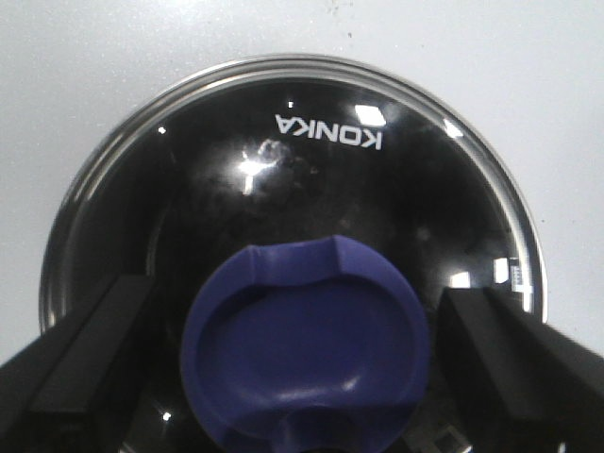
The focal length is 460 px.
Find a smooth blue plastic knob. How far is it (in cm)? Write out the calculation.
Pixel: (305, 354)
Endpoints: (182, 344), (428, 344)
Apparent size = 428 - 182 = 246 px
True size ≈ 6.0 cm
Distance = focal length × true size / apparent size = 460 × 6.0 / 246 = 11.2 cm
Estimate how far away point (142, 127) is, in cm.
15.9
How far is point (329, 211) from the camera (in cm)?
15.6
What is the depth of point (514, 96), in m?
0.25
